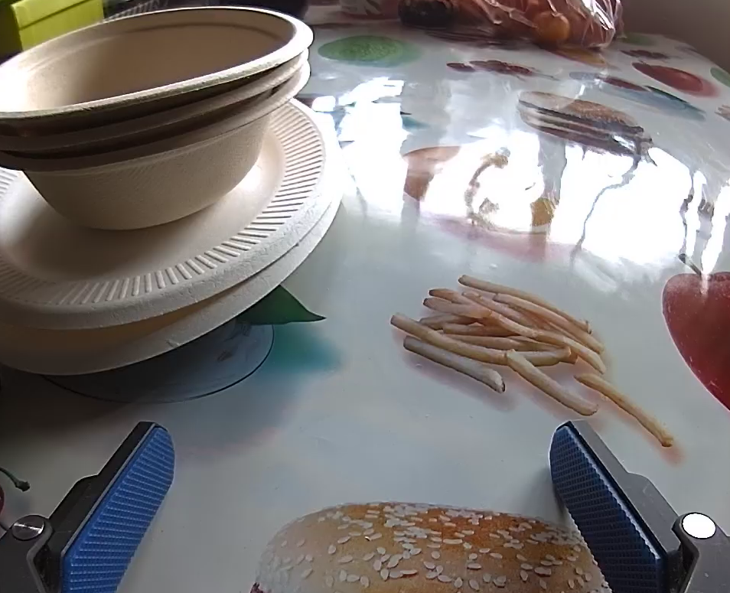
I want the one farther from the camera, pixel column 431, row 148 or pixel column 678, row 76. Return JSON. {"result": "pixel column 678, row 76"}
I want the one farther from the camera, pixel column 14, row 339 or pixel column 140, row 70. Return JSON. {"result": "pixel column 140, row 70"}
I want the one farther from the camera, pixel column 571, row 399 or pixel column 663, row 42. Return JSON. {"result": "pixel column 663, row 42"}
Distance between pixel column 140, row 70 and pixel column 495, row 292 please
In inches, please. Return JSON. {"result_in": 7.1}
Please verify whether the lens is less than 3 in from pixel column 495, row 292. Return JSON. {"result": false}
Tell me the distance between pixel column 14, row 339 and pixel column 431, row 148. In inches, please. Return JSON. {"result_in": 7.9}
